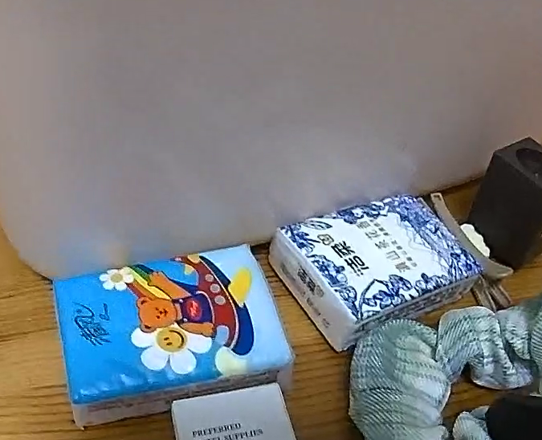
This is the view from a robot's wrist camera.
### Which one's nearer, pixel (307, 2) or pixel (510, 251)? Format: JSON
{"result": "pixel (307, 2)"}

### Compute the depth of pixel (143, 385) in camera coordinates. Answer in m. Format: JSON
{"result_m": 0.157}

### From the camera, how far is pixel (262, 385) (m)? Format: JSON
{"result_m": 0.167}

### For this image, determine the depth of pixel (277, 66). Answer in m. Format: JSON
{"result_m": 0.164}

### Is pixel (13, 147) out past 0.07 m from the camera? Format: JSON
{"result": true}

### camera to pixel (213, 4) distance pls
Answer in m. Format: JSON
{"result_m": 0.140}

